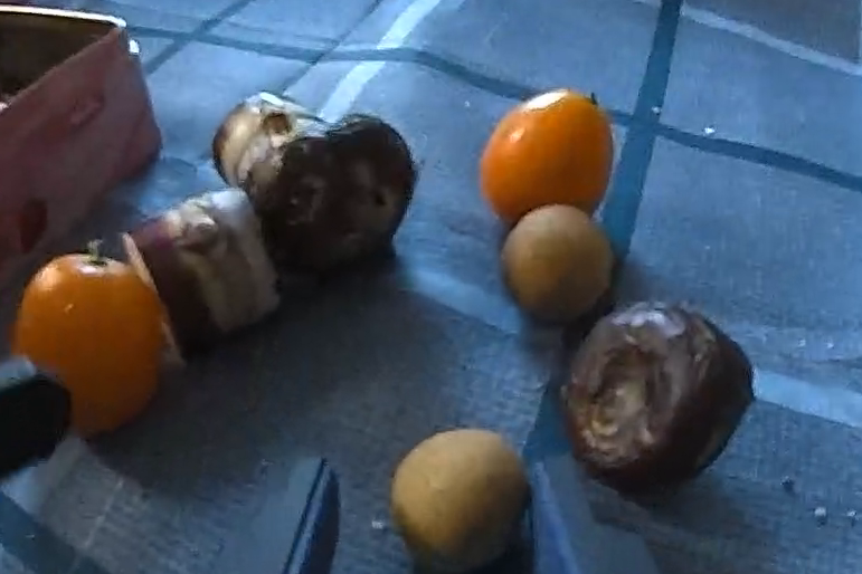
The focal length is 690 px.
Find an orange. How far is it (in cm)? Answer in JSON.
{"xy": [546, 154], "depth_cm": 16.8}
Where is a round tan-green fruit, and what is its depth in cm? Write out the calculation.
Position in the image: (458, 497)
Edge pixels: (445, 432), (475, 569)
Apparent size = √((475 − 445)² + (569 − 432)²) = 140 px
True size ≈ 2.5 cm
Distance from the camera = focal length × true size / apparent size = 690 × 2.5 / 140 = 12.3 cm
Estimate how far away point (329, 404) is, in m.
0.15
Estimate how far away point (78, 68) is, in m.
0.18
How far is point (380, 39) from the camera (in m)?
0.26
